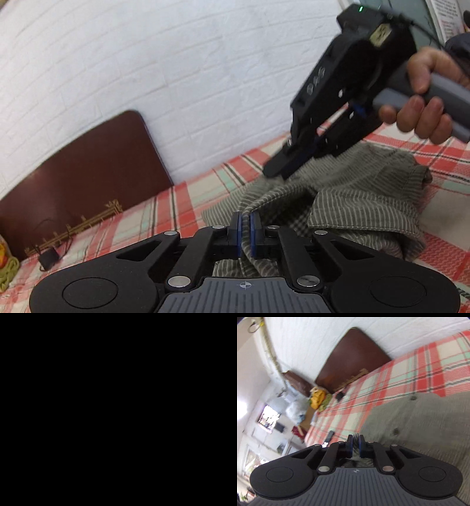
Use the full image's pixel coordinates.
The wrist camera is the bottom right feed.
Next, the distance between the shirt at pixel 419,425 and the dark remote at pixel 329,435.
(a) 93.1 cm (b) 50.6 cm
b
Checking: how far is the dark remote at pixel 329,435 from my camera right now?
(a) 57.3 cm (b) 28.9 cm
a
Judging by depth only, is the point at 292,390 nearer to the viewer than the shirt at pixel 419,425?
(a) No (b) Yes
a
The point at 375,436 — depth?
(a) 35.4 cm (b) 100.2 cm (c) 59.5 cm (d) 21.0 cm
d
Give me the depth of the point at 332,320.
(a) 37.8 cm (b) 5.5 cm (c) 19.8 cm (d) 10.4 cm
a
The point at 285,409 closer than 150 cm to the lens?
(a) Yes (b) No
b
